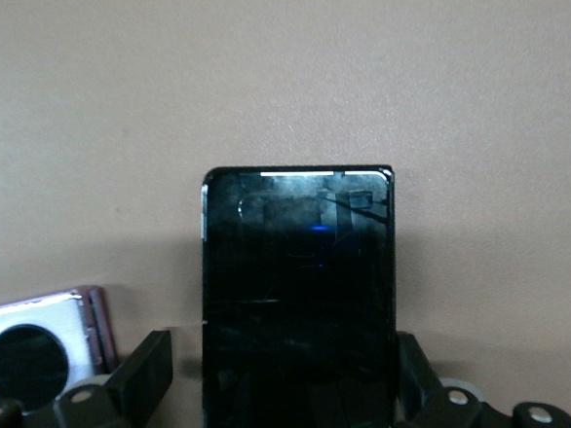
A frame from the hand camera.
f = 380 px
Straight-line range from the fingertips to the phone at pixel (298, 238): 56 millimeters.
